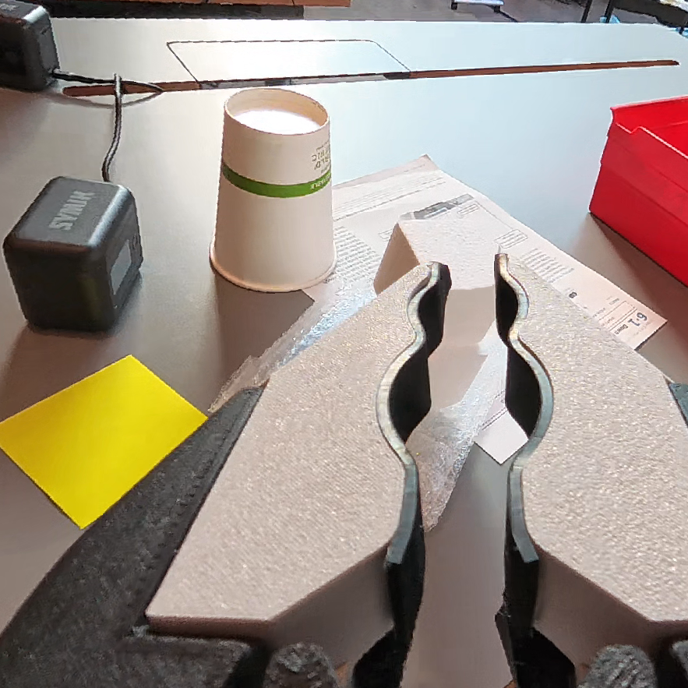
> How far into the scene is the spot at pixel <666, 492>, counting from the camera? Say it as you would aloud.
Seven centimetres
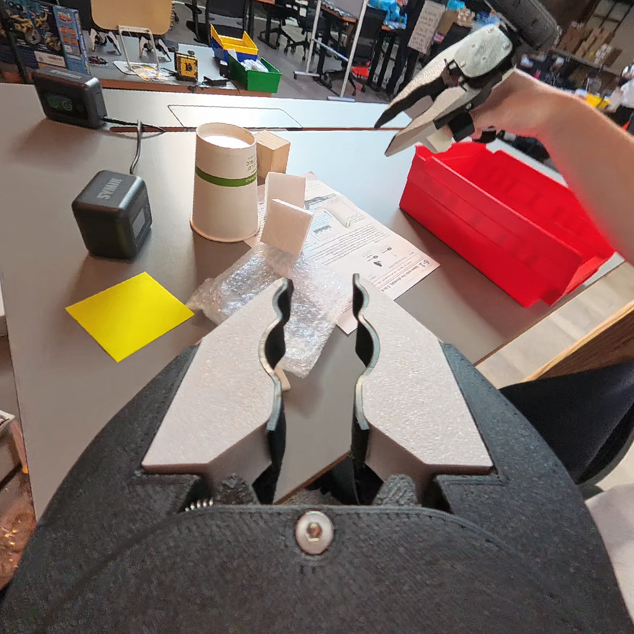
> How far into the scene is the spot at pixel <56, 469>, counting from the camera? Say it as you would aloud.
Twenty-two centimetres
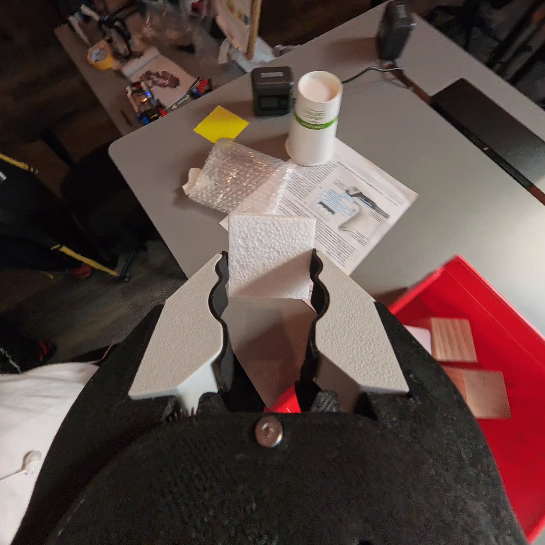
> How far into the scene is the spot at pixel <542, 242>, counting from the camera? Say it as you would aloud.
Thirty-eight centimetres
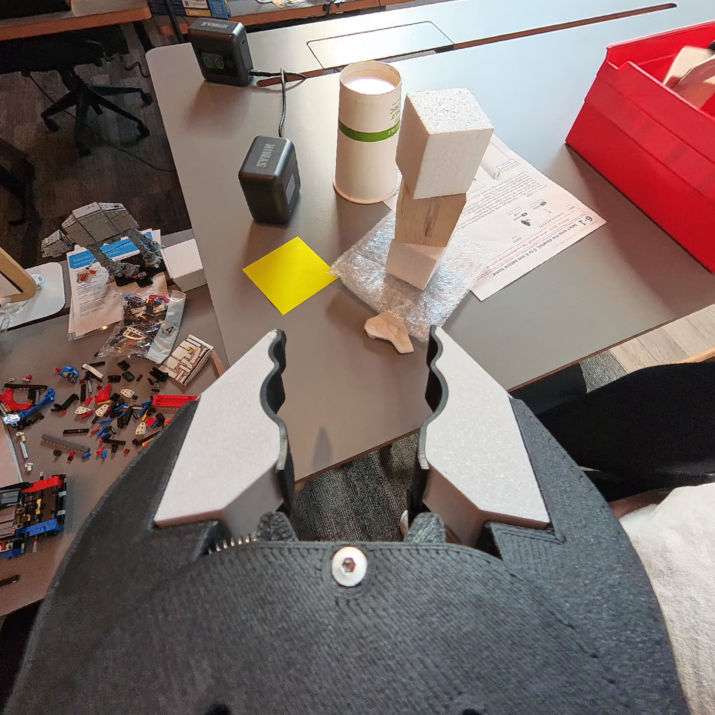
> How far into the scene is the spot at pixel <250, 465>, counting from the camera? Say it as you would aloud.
Seven centimetres
